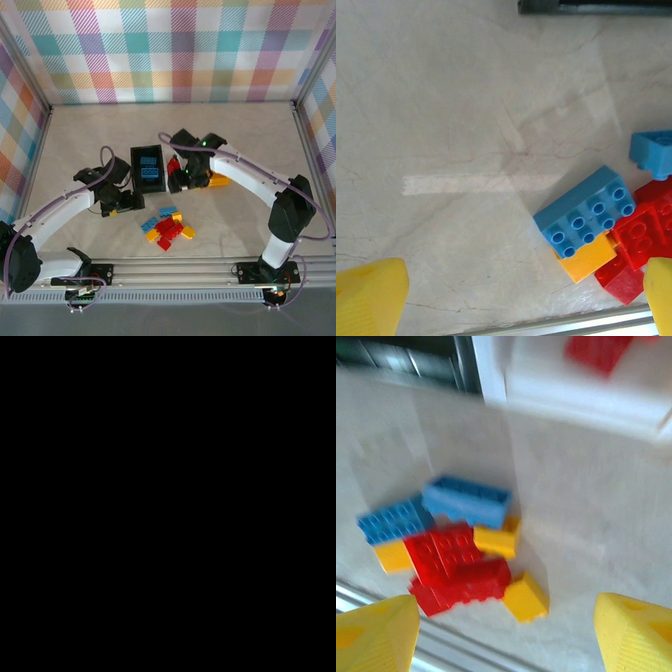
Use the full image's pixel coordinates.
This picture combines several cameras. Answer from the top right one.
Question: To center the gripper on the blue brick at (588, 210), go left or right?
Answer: Right

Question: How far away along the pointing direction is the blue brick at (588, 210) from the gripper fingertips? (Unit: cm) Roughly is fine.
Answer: 8cm

